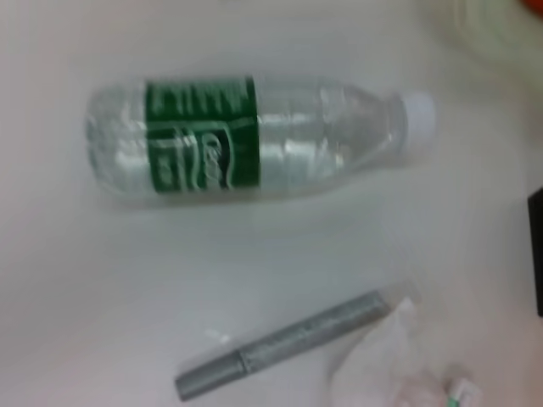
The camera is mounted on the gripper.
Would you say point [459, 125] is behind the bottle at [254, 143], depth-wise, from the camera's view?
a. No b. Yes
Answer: b
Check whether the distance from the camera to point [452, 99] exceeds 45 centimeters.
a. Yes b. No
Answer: b
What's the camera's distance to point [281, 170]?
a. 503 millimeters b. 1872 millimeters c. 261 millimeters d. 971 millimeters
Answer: c
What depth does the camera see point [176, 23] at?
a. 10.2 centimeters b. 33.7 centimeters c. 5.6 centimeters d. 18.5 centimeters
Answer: b
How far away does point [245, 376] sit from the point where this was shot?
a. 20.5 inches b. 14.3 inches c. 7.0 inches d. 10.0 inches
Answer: d
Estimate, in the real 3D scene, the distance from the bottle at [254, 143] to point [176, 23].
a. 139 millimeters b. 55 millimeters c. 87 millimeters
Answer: a
